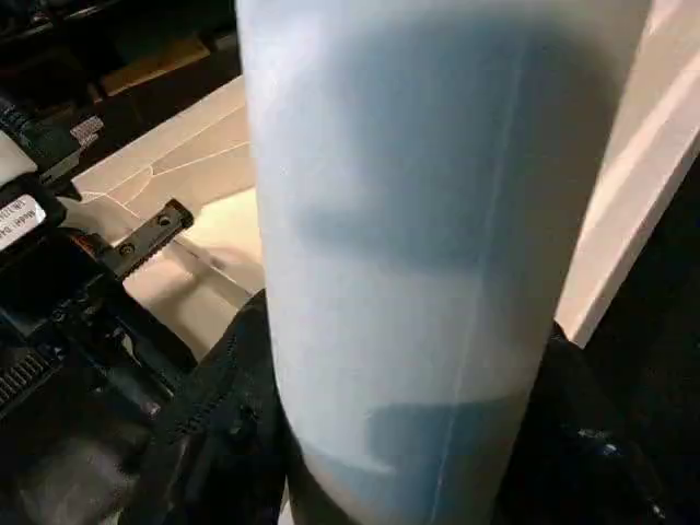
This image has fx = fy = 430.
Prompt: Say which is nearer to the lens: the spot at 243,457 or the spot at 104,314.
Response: Looks like the spot at 243,457.

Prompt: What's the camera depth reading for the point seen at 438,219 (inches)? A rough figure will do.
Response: It's about 2 inches away.

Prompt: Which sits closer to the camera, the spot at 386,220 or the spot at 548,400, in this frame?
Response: The spot at 386,220 is closer.

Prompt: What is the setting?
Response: It is a dim, cluttered space with pale, flat-sided pieces and dark areas behind.

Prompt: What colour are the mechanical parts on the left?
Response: Mostly black

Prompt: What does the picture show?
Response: A large, pale bluish-white, roughly cylindrical object fills the middle of the view, with dark gripper parts beside it and black mechanical parts on the left.

